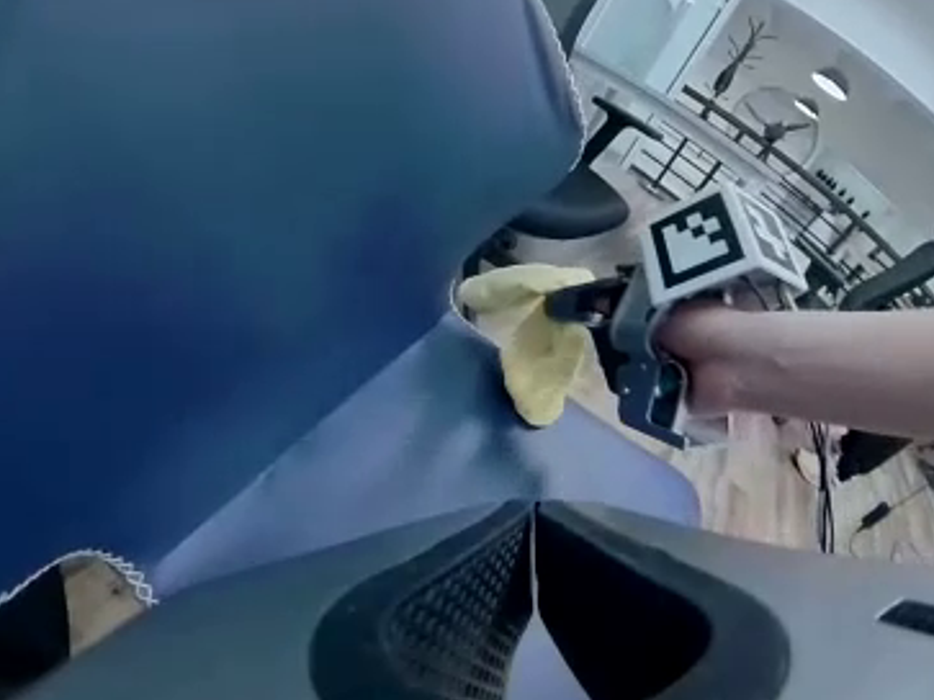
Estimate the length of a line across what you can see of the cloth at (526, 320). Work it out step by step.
Physical size ≈ 14.8 cm
Endpoints: (526, 266), (526, 420)
Apparent size = 420 − 266 = 154 px
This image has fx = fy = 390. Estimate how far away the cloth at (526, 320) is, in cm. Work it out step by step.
Distance = focal length × physical size ÷ apparent size = 390 × 14.8 ÷ 154 = 37.5 cm
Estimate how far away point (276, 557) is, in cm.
19.7
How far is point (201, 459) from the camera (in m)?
0.16
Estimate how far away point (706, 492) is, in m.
1.02
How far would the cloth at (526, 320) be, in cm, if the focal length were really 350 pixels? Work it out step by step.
Distance = focal length × physical size ÷ apparent size = 350 × 14.8 ÷ 154 = 33.6 cm
